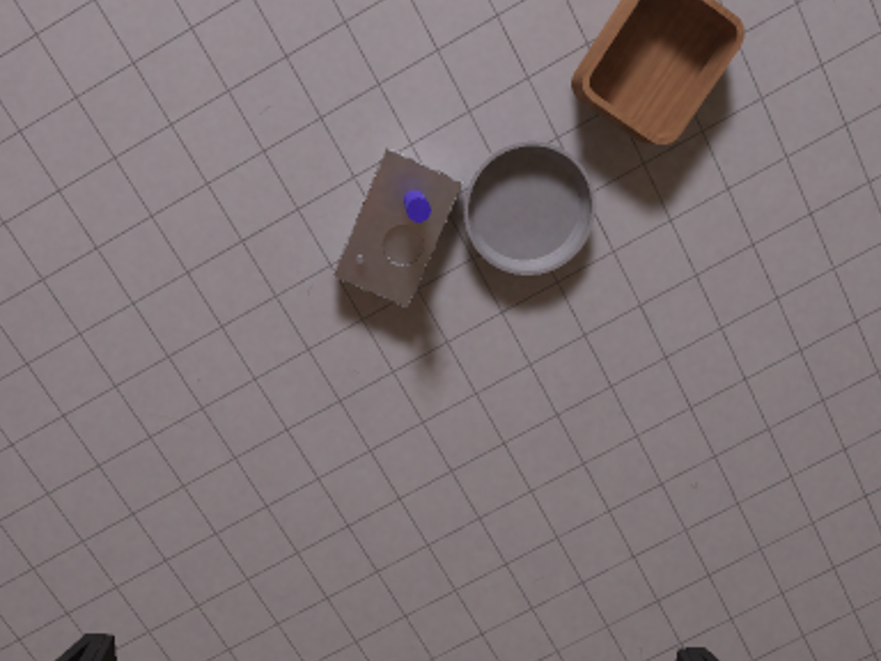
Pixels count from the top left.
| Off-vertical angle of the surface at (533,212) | 90 deg |
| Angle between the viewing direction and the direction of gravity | 14 deg |
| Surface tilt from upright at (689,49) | 90 deg |
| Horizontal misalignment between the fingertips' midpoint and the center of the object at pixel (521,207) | 10.0 cm |
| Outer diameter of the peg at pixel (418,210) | 1.3 cm |
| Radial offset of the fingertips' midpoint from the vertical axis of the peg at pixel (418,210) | 5.1 cm |
